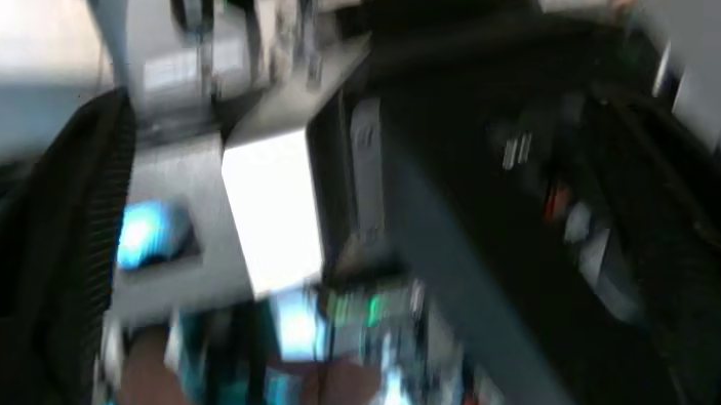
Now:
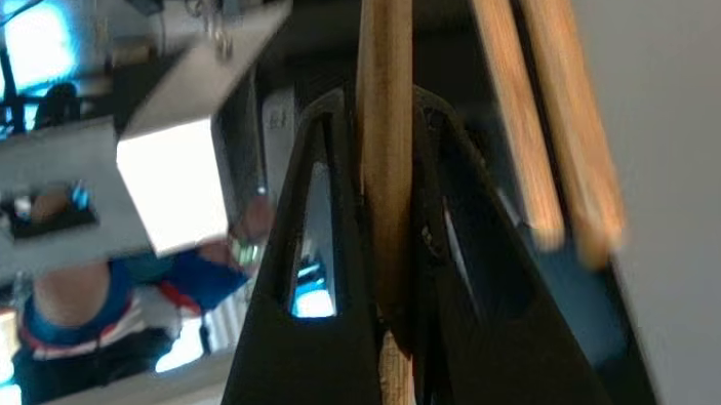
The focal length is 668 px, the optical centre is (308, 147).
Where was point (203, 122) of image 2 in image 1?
[298, 134]
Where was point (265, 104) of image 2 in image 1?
[346, 117]
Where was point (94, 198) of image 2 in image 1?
[200, 224]
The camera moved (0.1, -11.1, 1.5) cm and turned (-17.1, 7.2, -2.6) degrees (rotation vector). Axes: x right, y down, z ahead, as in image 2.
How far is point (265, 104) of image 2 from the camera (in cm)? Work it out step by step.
Same point in image 1: (346, 117)
Lens distortion: small
Corrected for the turn = (346, 117) rotated by (17.1, -7.2, 2.6) degrees = (267, -92)
Parallax in y = -92 - 104 = -196 px
Pixels from centre = -92 - 147 = -239 px
Depth = (focal length * move down - pixels from centre * move ahead) / parallax = (668 * (-11.1) - (-239) * 1.5) / (-196) = (-7414.8 - (-358.5)) / (-196) = -7056.3 / (-196) = 36.0 cm
